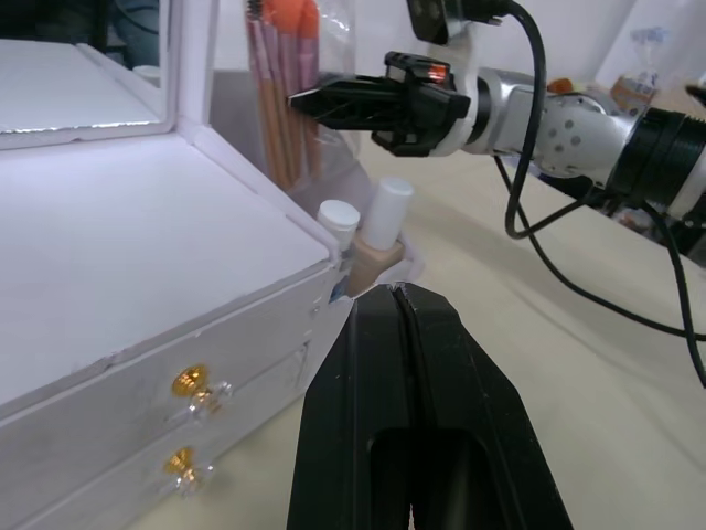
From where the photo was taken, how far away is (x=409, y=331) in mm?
73

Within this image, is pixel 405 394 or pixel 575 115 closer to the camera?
pixel 405 394

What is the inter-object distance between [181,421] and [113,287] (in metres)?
0.06

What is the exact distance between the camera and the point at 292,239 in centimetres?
20.4

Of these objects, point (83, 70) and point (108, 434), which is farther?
point (83, 70)

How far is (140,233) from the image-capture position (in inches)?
7.16

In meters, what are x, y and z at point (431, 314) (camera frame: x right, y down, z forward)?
(0.014, 0.009, 0.076)

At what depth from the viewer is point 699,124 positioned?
10.31 inches

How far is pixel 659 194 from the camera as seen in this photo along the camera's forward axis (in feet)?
0.90

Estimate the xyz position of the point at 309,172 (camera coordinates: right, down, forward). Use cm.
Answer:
(-2.8, -5.8, 28.7)

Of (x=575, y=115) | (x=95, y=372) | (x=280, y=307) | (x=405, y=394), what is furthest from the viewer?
(x=575, y=115)

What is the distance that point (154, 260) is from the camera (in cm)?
17.1

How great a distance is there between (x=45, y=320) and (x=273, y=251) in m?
0.09

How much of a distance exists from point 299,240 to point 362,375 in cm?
14.5

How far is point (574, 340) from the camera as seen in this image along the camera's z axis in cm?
41.8

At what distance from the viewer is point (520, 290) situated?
1.519ft

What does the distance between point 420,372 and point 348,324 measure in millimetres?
17

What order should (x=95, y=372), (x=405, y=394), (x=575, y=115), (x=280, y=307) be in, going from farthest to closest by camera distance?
(x=575, y=115) > (x=280, y=307) > (x=95, y=372) > (x=405, y=394)

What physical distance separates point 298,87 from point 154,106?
3.08 inches

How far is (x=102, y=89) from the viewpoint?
9.36 inches

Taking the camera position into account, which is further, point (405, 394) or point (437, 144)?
point (437, 144)

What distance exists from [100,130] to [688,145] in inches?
13.25

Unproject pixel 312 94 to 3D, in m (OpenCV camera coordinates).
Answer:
(-0.022, -0.096, 0.251)
